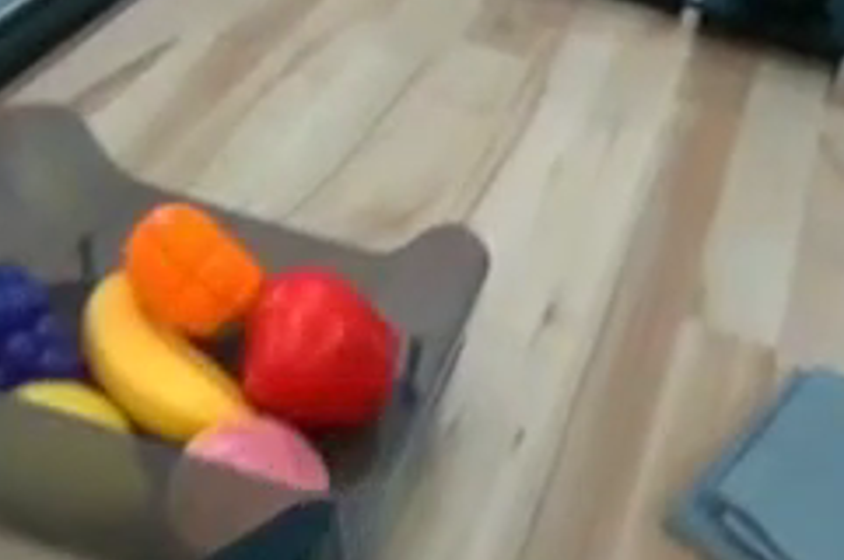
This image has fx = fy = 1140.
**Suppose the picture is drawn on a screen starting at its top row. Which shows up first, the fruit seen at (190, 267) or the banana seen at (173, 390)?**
the fruit

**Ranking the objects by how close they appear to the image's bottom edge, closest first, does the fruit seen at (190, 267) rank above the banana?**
no

